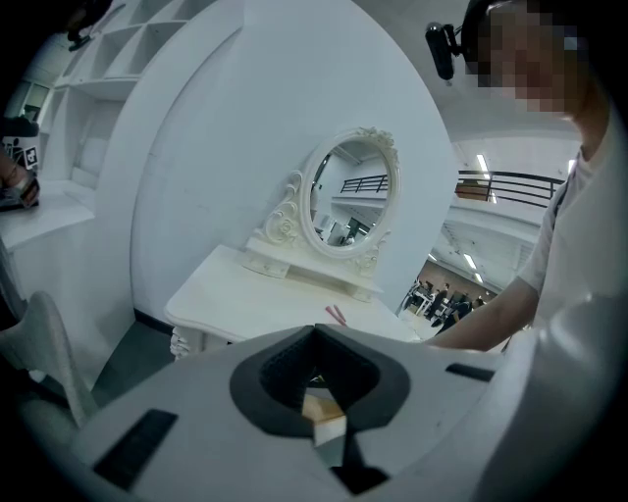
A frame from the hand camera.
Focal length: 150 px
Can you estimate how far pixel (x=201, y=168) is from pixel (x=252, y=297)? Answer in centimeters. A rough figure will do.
I'd say 59 centimeters.
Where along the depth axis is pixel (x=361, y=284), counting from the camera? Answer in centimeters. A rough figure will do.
Roughly 74 centimeters.
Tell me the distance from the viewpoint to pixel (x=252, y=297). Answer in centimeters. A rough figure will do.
40 centimeters.
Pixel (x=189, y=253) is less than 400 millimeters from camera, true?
Nope
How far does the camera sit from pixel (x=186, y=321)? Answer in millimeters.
I'd estimate 222 millimeters.
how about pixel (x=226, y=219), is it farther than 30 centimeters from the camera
Yep
